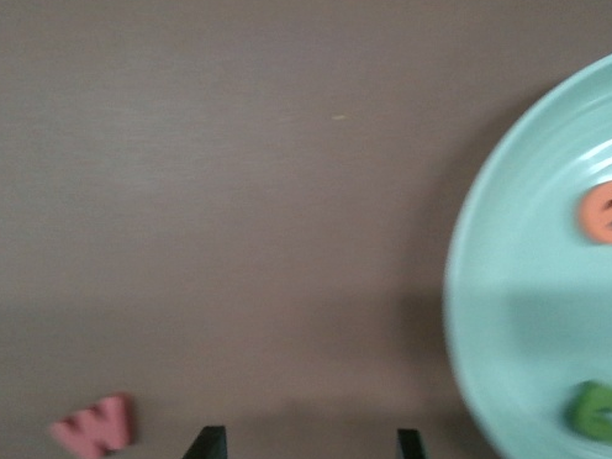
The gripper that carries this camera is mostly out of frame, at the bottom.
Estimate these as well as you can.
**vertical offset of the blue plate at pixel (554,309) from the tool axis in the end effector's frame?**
up by 4.1 cm

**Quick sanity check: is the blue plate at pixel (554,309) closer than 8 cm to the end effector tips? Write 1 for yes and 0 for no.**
0

